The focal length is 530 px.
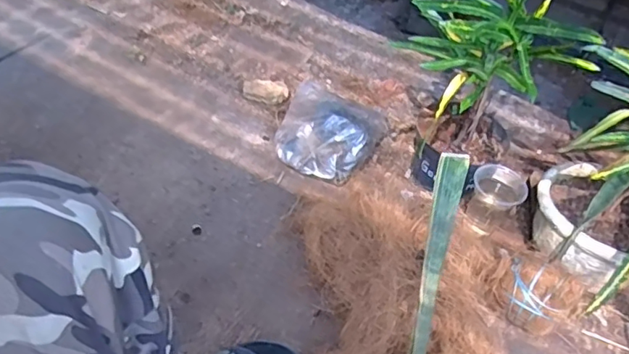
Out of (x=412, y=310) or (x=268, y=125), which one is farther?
(x=268, y=125)

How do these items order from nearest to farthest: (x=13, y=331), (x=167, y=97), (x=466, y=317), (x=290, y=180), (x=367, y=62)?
(x=13, y=331) < (x=466, y=317) < (x=290, y=180) < (x=167, y=97) < (x=367, y=62)

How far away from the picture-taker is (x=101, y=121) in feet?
3.468

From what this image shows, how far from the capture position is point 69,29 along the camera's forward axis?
4.115 ft

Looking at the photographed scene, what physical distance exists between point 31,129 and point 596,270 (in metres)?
1.024

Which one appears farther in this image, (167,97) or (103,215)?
(167,97)

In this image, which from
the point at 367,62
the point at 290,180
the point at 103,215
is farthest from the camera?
the point at 367,62

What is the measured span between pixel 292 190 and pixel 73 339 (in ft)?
2.159

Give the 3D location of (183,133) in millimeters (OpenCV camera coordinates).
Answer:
(-259, -86, 1073)

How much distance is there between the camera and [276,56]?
4.058 ft

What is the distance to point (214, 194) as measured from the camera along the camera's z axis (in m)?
0.967

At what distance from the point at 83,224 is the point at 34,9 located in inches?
44.80

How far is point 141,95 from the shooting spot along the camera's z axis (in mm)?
1122

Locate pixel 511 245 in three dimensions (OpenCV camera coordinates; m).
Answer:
(0.345, 0.120, 0.915)

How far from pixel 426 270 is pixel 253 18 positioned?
1058 mm

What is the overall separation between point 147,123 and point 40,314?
797 millimetres

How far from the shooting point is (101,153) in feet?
3.334

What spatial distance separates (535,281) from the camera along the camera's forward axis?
30.08 inches

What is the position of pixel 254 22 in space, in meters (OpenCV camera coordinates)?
(-0.145, -0.379, 1.316)

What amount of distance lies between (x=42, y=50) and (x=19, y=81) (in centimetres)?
10.8

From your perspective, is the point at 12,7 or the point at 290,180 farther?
the point at 12,7

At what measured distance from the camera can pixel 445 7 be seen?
0.767 metres

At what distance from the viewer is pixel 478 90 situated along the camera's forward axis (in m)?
0.808
